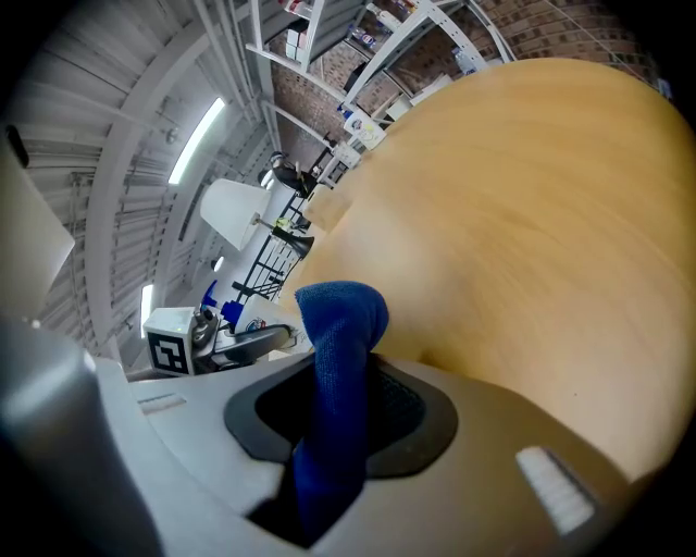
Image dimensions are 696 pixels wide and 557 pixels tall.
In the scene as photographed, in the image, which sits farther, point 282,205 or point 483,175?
point 282,205

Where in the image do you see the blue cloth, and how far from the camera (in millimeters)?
[336, 370], 78 millimeters

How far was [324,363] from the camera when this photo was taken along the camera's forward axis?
8.0cm

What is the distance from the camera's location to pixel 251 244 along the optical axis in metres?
4.06

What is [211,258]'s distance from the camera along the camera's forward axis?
3842 millimetres

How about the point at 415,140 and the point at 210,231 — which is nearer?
the point at 415,140

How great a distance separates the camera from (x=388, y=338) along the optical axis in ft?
0.46

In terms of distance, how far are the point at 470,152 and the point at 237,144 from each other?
4333 mm

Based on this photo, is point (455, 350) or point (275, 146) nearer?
point (455, 350)

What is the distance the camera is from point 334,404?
71 mm

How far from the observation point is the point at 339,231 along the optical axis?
37.6 centimetres

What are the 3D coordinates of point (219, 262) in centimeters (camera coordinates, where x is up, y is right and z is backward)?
(29.8, -347.5, -386.3)

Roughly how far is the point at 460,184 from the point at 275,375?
22.7cm

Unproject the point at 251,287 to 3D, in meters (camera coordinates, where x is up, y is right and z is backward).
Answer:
(-0.343, -2.284, -3.675)

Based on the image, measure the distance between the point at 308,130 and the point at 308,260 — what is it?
127.89 inches

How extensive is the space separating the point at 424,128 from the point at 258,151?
494.8cm

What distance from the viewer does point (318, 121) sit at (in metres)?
2.12

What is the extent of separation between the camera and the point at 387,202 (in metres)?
0.26
